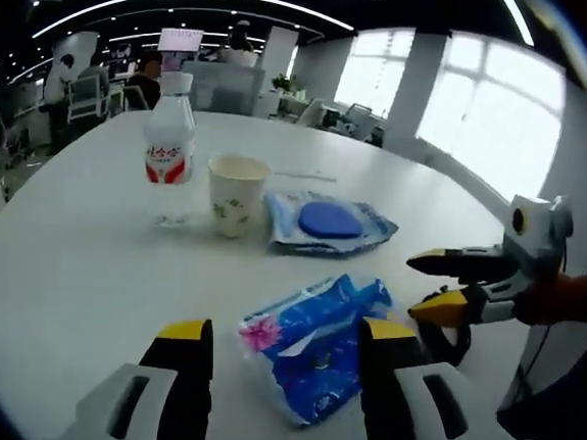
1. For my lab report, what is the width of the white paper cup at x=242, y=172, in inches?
Maybe 2.4 inches.
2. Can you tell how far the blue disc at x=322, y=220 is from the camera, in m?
The camera is 0.293 metres from the blue disc at x=322, y=220.
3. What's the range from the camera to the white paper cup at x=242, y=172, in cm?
Maybe 26.1 centimetres.
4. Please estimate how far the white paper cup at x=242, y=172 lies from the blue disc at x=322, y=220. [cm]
Roughly 12.3 centimetres.
